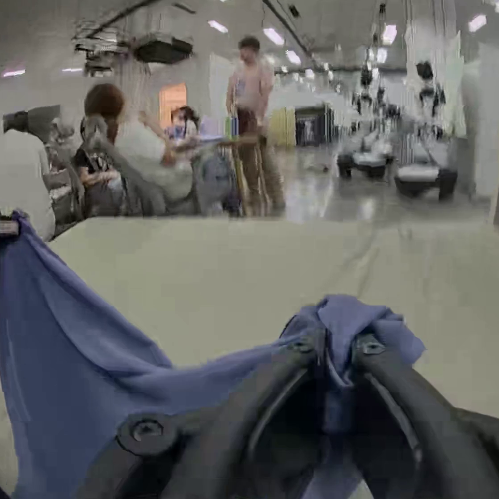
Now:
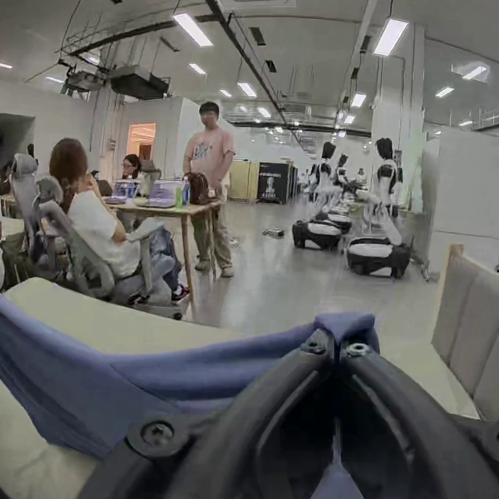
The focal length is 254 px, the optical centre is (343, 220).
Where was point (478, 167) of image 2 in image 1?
out of view
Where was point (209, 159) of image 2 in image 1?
[250, 94]
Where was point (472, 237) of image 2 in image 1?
out of view
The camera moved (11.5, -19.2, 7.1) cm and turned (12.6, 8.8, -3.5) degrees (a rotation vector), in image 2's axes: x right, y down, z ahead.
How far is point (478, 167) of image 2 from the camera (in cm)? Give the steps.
Same point in image 1: out of view, so can't triangulate
Depth ≈ 264.4 cm
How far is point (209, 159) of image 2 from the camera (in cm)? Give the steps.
Same point in image 1: (250, 94)
Lens distortion: too large to triangulate
Depth ≈ 211.8 cm
